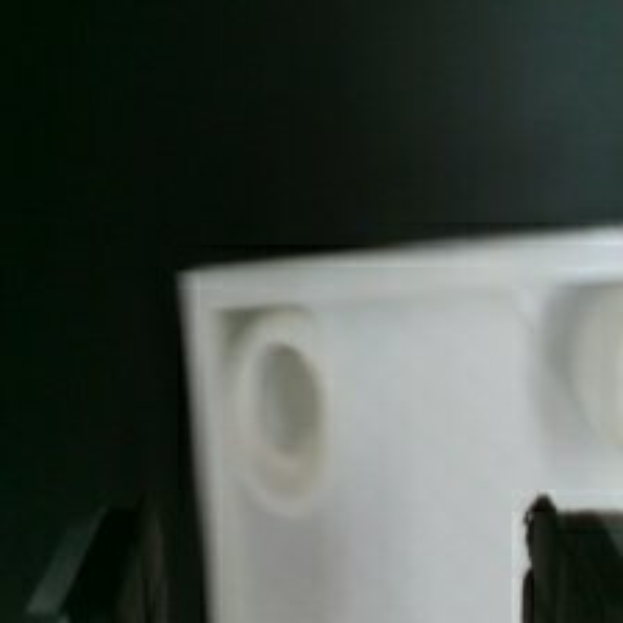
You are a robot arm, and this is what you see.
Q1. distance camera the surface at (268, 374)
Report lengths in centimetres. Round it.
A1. 16 centimetres

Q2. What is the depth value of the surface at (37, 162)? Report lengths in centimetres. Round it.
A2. 16 centimetres

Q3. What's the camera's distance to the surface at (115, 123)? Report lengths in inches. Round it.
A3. 6 inches

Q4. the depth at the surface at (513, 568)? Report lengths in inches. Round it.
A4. 6 inches

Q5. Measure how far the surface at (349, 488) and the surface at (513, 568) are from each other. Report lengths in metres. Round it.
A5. 0.06 metres

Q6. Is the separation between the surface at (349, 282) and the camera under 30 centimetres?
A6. yep

